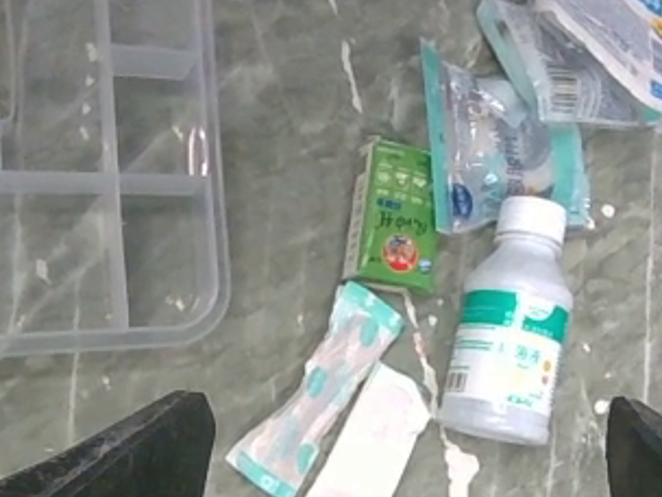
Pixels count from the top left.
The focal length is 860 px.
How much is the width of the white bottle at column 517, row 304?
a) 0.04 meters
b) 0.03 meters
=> a
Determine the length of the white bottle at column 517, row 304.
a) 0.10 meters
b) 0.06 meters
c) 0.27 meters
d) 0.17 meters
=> a
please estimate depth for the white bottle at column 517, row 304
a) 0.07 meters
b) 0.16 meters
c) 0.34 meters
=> c
